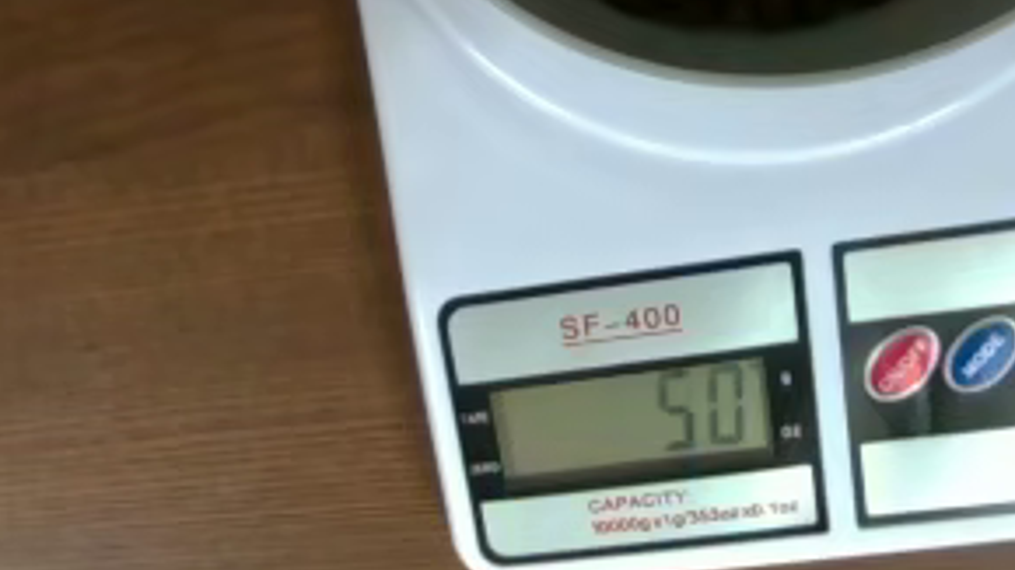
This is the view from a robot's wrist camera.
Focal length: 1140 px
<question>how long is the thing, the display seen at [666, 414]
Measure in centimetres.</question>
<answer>about 5.2 centimetres</answer>
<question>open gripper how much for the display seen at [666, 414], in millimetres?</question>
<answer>about 17 millimetres</answer>
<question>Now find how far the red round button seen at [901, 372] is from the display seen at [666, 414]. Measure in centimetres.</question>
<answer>about 4.4 centimetres</answer>
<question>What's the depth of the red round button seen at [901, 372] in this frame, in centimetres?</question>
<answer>about 21.0 centimetres</answer>
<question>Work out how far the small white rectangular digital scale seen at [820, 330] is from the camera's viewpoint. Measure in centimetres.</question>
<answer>about 21.0 centimetres</answer>
